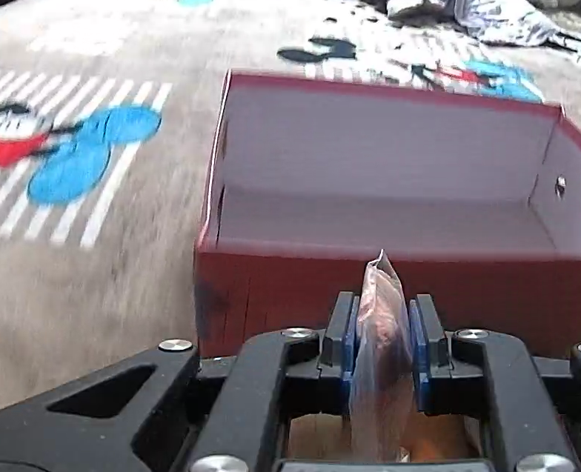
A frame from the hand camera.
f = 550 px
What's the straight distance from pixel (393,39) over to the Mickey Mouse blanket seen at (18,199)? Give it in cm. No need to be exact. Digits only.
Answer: 64
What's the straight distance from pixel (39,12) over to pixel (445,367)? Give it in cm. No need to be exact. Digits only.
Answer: 94
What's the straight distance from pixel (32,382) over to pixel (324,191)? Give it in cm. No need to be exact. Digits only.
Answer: 28
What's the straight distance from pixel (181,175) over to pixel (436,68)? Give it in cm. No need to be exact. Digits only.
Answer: 46
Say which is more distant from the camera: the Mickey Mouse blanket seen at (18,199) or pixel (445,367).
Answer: Mickey Mouse blanket seen at (18,199)
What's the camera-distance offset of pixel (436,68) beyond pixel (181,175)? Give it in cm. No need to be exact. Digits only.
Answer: 28
